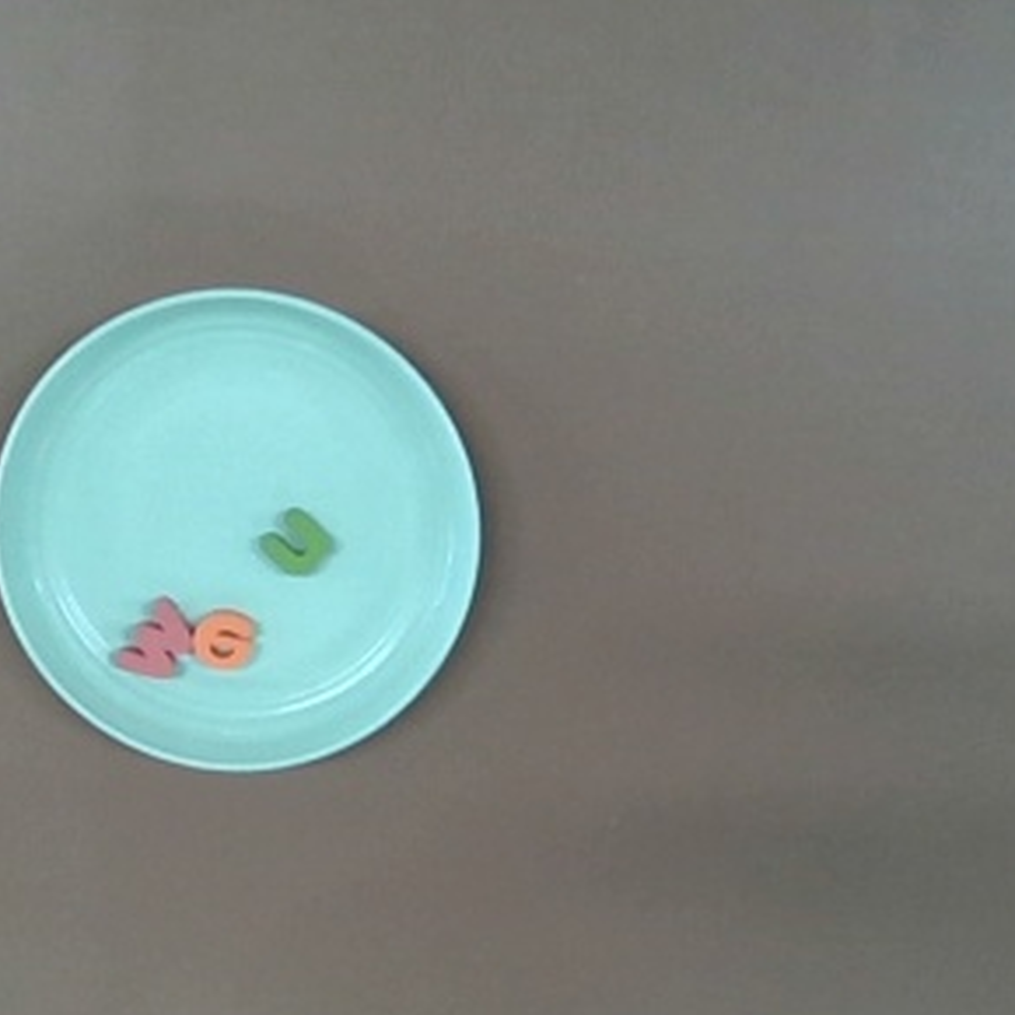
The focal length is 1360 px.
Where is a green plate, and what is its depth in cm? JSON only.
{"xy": [134, 442], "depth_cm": 55.7}
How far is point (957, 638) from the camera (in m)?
0.575
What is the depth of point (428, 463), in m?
0.548
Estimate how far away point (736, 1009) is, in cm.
62.2
